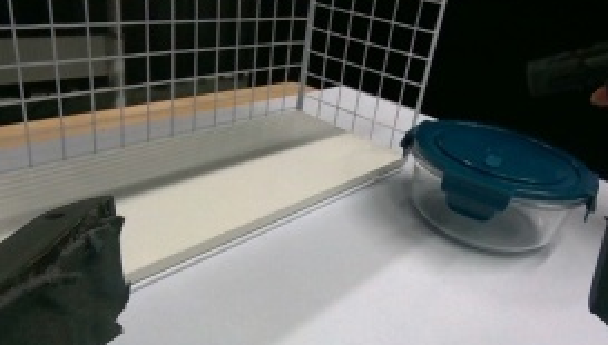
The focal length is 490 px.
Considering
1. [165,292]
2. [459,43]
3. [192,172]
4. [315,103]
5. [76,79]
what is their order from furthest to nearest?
[459,43] > [315,103] > [76,79] > [192,172] > [165,292]

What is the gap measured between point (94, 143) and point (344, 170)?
8.84 inches

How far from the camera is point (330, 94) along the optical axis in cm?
72.7

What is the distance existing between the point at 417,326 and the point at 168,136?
292mm

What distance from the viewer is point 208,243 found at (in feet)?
1.071

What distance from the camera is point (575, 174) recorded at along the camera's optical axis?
38.0 cm

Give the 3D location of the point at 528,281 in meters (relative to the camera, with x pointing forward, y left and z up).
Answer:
(0.355, -0.169, -0.082)

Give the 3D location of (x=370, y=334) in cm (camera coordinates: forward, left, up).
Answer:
(28.1, -4.0, -9.7)

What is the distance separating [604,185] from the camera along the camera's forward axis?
55.0cm

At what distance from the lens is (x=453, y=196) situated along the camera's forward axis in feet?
1.189

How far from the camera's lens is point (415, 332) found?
28.9 cm

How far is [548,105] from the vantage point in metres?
0.694

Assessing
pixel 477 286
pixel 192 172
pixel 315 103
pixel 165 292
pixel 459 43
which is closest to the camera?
pixel 165 292

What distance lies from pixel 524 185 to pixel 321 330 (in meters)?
0.182

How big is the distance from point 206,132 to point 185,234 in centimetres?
18.3

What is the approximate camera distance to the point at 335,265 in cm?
33.9

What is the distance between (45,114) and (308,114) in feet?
0.909

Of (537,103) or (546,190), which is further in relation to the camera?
(537,103)

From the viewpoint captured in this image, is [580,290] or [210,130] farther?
[210,130]

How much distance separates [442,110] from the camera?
32.51 inches

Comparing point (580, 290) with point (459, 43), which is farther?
point (459, 43)

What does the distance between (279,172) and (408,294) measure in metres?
0.165

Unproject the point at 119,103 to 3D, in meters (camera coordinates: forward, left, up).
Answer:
(0.513, 0.193, 0.072)
